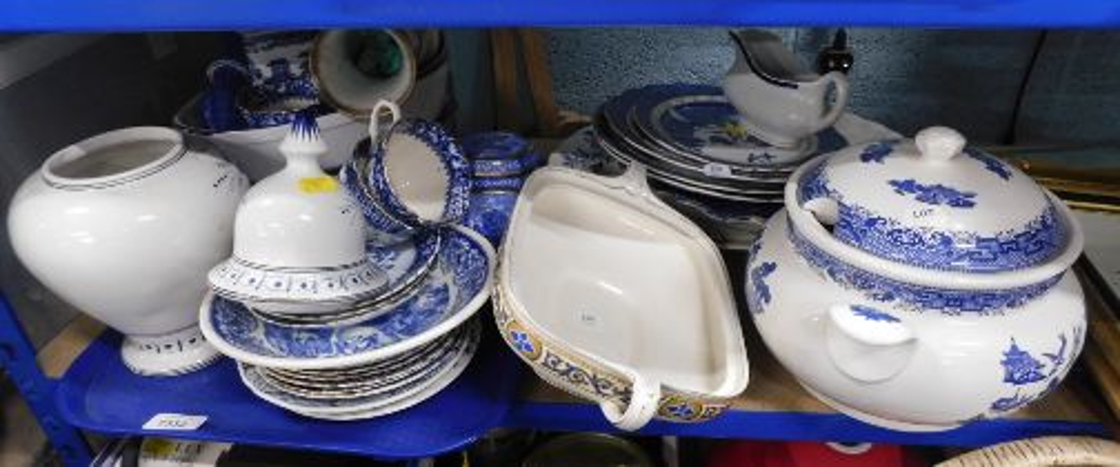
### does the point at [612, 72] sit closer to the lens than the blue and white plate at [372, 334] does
No.

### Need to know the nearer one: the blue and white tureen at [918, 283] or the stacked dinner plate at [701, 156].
The blue and white tureen.

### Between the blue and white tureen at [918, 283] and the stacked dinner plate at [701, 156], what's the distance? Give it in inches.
Roughly 10.7 inches.

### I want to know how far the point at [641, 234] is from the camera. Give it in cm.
Roughly 100.7 centimeters.

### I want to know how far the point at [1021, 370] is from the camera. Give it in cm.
Roughly 80.1 centimeters.

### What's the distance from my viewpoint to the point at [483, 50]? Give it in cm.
Roughly 131.8 centimeters.

